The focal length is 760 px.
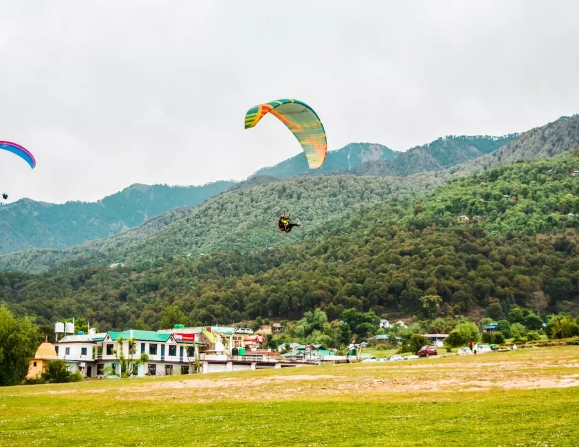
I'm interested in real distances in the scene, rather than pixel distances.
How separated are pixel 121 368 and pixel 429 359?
32.0 meters

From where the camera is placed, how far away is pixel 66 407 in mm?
35148

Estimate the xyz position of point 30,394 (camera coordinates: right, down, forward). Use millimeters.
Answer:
(-14229, 9412, 41987)

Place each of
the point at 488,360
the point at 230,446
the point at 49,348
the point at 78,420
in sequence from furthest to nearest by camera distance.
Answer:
the point at 49,348 → the point at 488,360 → the point at 78,420 → the point at 230,446

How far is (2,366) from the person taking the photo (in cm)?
6576

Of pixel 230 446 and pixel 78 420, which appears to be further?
pixel 78 420

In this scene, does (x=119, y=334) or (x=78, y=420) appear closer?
(x=78, y=420)

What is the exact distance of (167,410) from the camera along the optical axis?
106ft

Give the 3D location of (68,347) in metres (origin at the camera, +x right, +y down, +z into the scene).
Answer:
(-22.68, 12.74, 78.47)

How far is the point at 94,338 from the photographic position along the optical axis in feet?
256

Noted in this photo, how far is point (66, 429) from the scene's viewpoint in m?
28.2

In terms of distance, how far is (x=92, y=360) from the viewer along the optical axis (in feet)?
254

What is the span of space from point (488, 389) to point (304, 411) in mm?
8393

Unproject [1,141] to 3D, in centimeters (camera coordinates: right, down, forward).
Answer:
(-1860, -527, 4942)

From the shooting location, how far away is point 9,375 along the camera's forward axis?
65.8 metres

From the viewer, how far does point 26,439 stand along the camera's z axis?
1037 inches

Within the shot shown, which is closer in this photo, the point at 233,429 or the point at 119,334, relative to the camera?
the point at 233,429

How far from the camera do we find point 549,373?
3540cm

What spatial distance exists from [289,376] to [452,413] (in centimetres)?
1988

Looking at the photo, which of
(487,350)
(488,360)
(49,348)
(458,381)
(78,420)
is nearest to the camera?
(78,420)

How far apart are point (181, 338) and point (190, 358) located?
2.31m

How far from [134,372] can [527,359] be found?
4107 centimetres

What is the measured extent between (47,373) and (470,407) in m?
46.6
